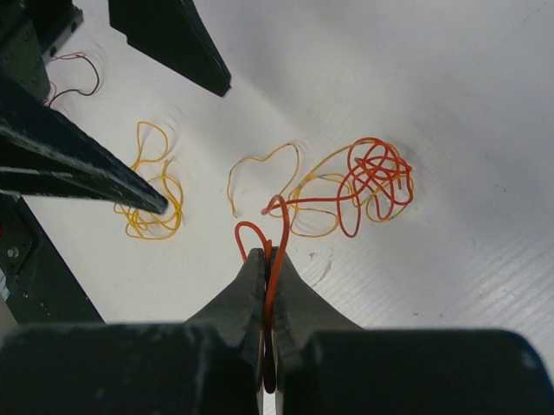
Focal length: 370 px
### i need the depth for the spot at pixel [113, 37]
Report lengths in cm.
37.6cm from the camera.

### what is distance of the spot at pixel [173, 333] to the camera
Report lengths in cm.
Depth: 3.2cm.

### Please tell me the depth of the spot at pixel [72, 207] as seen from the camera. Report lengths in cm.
42.0cm from the camera.

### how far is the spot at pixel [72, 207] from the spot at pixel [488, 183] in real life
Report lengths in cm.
roughly 41.1cm

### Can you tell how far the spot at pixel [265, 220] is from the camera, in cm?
Close to 31.4cm.

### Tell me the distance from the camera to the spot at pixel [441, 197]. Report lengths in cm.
I'd say 25.5cm.

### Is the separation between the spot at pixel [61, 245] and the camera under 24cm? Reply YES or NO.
NO.

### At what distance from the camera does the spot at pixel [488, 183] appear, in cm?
Depth: 24.3cm.

